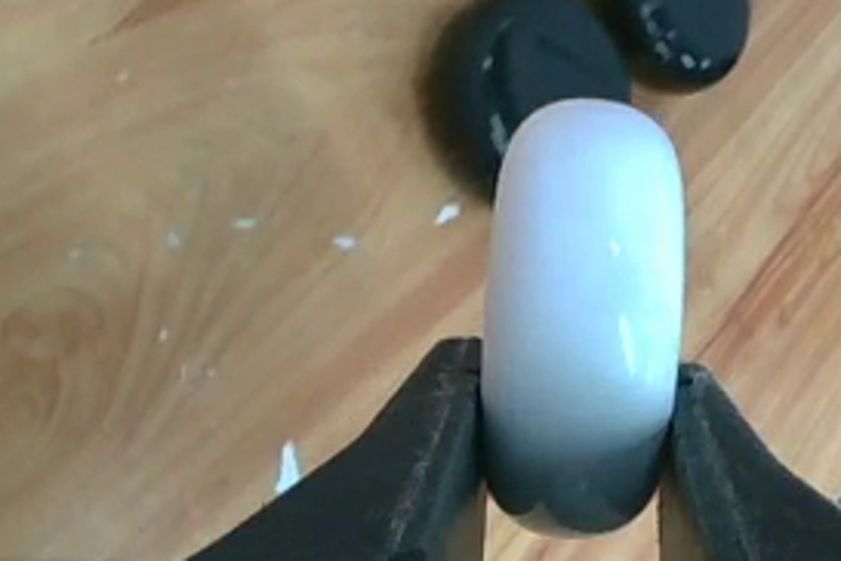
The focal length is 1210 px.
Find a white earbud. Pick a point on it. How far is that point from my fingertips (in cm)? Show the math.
Where the fingertips would meet: pixel (570, 380), depth ≈ 14.9 cm
White earbud: pixel (589, 241), depth ≈ 12.2 cm
Ahead = object depth - fingertip depth = 12.2 - 14.9 = -2.7 cm
Right of the fingertips ≈ 0.2 cm
Down from the fingertips ≈ -1.7 cm
Straight-line distance = √(ahead² + right² + down²) = √((-2.7)² + 0.2² + (-1.7)²) = 3.2 cm
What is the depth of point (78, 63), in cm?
19.4
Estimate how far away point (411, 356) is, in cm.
23.4
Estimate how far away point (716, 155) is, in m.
0.31
